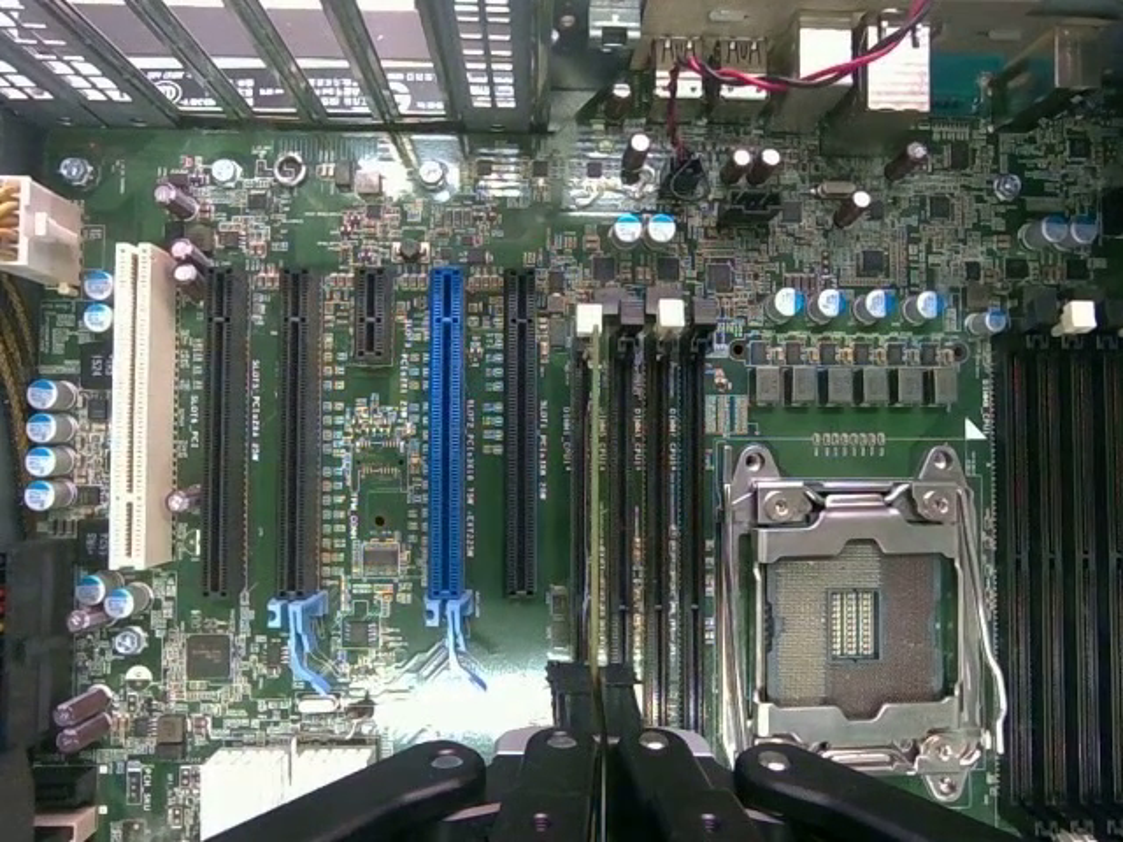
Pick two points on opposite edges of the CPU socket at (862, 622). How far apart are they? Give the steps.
Actual size ≈ 8.0 cm
Edges: (718, 621), (988, 623)
Apparent size = √((988 − 718)² + (623 − 621)²) = 270 px
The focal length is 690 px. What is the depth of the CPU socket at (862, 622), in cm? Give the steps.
Depth = focal length × actual size / apparent size = 690 × 8.0 / 270 = 20.4 cm
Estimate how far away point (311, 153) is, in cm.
20.2
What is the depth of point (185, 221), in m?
0.200
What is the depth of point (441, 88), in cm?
18.1
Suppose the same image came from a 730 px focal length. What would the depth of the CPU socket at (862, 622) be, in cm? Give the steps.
Depth = focal length × actual size / apparent size = 730 × 8.0 / 270 = 21.6 cm
